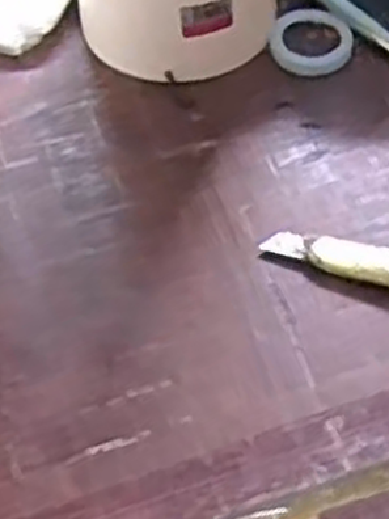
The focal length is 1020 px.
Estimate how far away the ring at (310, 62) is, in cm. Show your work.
Edge pixels: (268, 42), (354, 42)
Actual span ≈ 5.8 cm
Span in pixels = 354 - 268 = 86 px
Distance = focal length * actual span / span in pixels = 1020 * 5.8 / 86 = 68.8 cm
